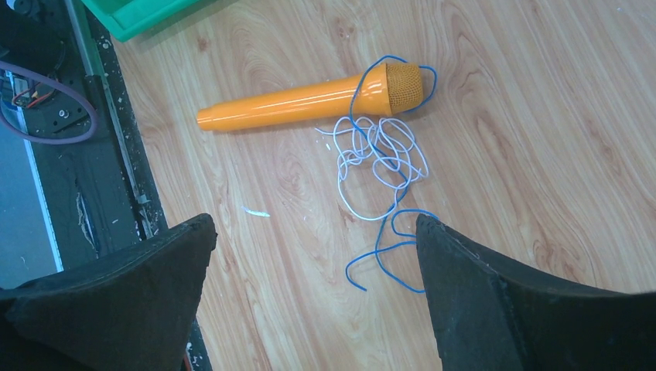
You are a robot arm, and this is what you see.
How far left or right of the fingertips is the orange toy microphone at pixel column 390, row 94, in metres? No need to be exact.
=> right: 0.06 metres
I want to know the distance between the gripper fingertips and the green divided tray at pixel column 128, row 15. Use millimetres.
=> 368 millimetres
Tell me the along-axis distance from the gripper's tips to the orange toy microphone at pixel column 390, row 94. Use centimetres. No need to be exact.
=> 17 centimetres
